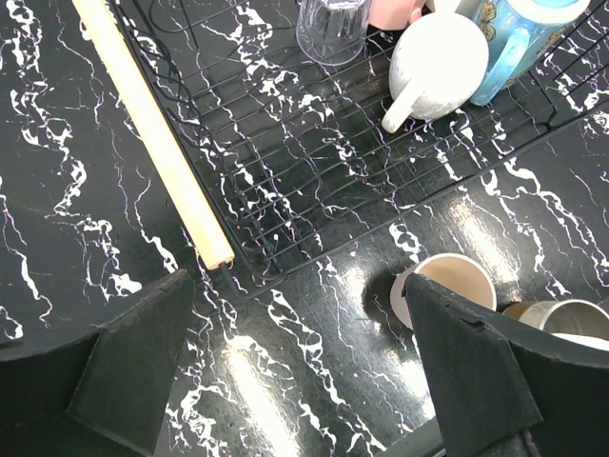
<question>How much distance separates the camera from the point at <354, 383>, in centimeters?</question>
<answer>40.3 centimeters</answer>
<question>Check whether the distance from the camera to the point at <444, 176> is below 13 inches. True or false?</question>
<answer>False</answer>
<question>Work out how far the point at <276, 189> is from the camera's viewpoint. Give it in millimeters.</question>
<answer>436 millimeters</answer>
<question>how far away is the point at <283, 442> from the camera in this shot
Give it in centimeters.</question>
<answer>39.1 centimeters</answer>
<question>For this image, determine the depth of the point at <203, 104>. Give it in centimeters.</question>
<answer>45.4 centimeters</answer>
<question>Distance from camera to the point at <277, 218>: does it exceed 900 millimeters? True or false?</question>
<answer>False</answer>
